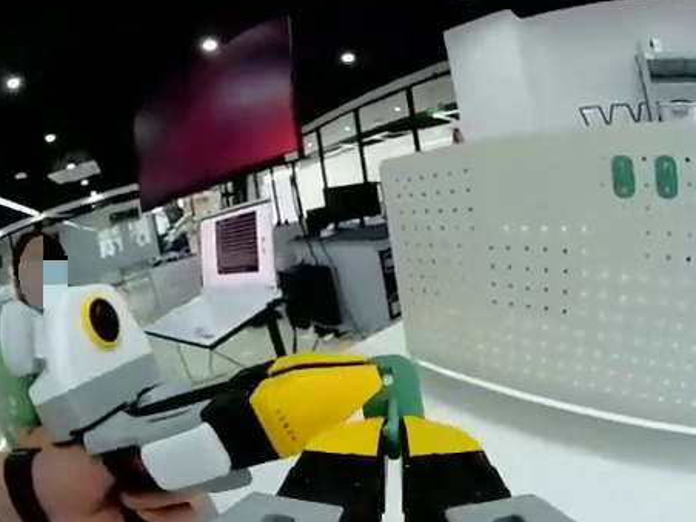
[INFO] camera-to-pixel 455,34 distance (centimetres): 234
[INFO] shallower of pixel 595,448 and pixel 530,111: pixel 595,448
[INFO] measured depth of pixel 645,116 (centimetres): 145
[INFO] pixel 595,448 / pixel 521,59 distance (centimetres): 275
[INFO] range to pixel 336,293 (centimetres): 272
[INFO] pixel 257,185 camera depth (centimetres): 661
